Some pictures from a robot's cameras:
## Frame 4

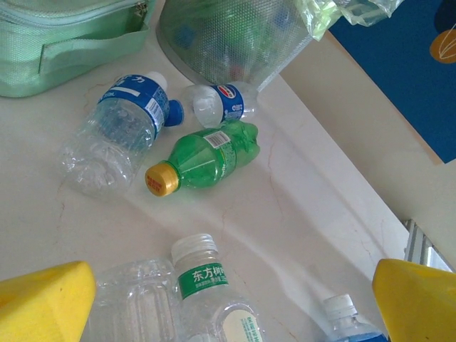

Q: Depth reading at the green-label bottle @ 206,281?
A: 22.3 centimetres.
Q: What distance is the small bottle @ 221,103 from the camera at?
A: 35.6 centimetres.
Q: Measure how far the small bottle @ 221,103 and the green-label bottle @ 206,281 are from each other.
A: 21.9 centimetres.
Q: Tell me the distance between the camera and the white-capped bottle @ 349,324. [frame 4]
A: 29.3 centimetres.
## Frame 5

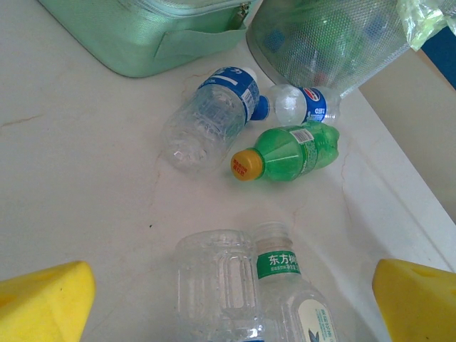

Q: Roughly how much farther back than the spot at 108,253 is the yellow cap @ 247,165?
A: 6.2 centimetres.
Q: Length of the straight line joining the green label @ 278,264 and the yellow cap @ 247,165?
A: 9.2 centimetres.
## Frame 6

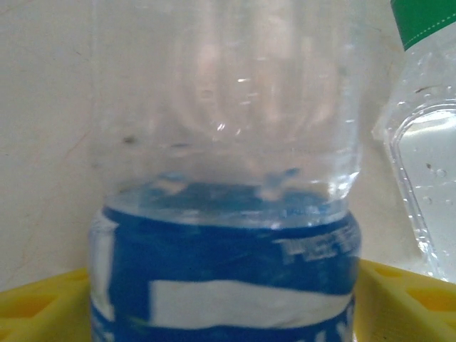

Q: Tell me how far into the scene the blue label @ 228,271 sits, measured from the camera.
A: 6.1 centimetres.
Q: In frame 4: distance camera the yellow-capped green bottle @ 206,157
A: 28.1 centimetres.
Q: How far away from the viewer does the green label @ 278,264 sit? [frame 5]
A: 22.7 centimetres.
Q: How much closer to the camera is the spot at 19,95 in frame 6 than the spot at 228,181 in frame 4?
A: 27.0 centimetres.
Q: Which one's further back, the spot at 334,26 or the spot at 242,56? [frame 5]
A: The spot at 242,56.
